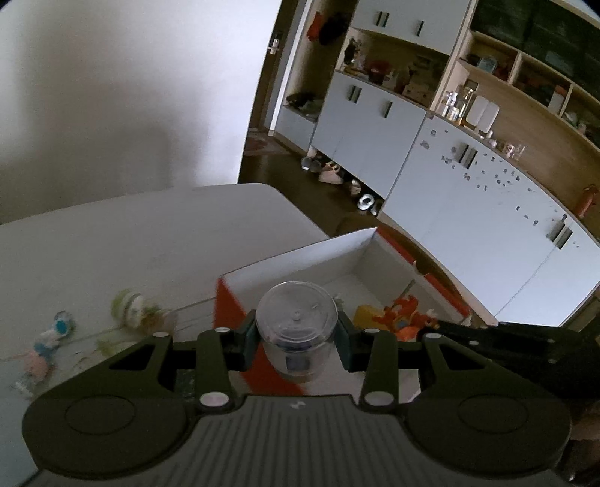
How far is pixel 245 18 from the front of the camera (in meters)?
0.82

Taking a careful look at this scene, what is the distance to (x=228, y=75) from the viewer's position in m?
0.98

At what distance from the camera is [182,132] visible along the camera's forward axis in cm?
104.5

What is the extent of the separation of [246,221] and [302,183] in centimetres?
187.5

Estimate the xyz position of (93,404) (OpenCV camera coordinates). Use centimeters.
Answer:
(-4.8, 3.6, 4.5)

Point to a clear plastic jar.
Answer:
[297,326]

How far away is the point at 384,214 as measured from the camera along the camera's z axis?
83.65 inches

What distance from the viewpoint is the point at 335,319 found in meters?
0.13

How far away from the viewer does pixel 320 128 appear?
2392 millimetres

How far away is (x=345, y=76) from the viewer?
2010mm

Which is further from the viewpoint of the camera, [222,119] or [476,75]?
[476,75]

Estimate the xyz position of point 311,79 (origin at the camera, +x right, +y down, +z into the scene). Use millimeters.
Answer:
(151, -1819, 2602)

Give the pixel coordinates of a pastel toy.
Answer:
(45, 348)

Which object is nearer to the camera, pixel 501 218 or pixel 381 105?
pixel 501 218

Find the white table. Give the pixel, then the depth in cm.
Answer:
[150, 240], 42.1 cm

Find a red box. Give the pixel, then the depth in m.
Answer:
(300, 259), 0.356 m

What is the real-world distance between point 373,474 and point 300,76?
3144mm

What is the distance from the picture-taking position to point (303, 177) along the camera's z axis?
7.957ft

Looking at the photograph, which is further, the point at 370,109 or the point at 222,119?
the point at 370,109

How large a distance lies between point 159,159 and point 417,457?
126.8 centimetres

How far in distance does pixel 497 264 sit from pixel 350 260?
1601 millimetres

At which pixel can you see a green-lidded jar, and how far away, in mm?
(131,307), 281 mm
